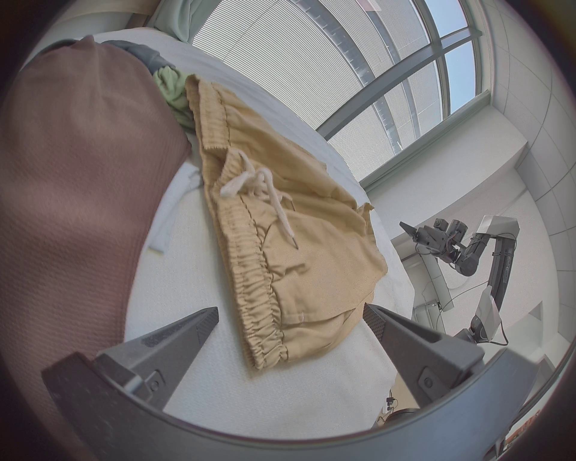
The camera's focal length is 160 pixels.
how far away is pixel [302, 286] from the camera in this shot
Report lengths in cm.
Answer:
14.0 cm.
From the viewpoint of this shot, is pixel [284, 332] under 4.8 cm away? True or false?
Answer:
False.
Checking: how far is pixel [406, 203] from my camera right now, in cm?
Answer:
166.5 cm.
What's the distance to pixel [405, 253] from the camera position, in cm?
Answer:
207.8 cm.
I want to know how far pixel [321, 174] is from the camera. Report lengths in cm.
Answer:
22.2 cm.
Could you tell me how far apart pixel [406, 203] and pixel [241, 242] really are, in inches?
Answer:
87.4 in.
